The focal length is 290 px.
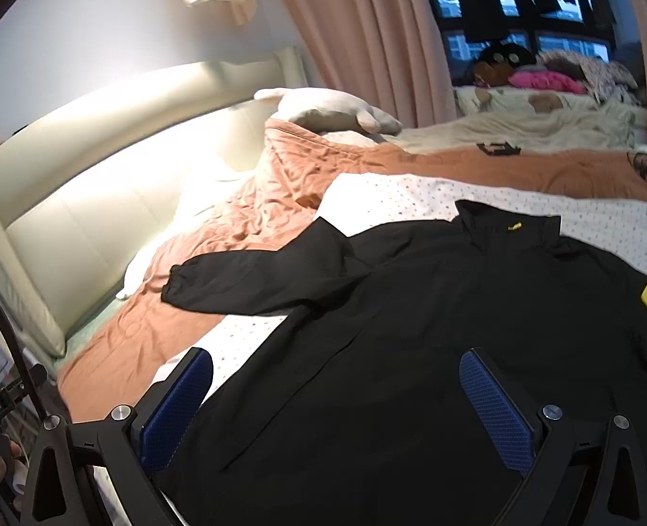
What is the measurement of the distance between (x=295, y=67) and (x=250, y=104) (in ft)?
1.331

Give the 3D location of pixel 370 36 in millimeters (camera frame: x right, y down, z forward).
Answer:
(221, -1104, 1112)

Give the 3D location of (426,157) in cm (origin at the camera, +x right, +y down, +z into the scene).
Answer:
(28.6, -29.7, 75.4)

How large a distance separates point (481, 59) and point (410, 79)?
2.366 ft

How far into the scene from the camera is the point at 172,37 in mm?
844

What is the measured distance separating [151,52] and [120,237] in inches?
30.17

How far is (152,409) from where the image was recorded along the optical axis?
0.225 ft

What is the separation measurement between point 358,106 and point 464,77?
0.972m

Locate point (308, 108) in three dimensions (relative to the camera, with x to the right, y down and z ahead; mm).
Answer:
(-51, -519, 897)

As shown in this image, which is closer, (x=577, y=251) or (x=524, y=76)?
(x=577, y=251)

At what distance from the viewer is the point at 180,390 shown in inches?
3.24

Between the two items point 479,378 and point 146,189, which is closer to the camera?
point 479,378

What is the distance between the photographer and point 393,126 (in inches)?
42.93

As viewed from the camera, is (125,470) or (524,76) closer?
(125,470)

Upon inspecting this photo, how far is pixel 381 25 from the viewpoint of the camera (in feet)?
3.426

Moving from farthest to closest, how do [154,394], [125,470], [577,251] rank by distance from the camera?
[577,251] > [154,394] > [125,470]

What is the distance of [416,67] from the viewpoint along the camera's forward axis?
1.138 m

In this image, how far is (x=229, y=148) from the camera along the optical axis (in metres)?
1.061

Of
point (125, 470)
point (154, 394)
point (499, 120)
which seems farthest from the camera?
point (499, 120)

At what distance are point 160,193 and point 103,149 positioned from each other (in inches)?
10.19

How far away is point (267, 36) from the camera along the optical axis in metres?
1.239

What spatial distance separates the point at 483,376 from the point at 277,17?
5.987 ft

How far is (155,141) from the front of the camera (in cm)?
82.7
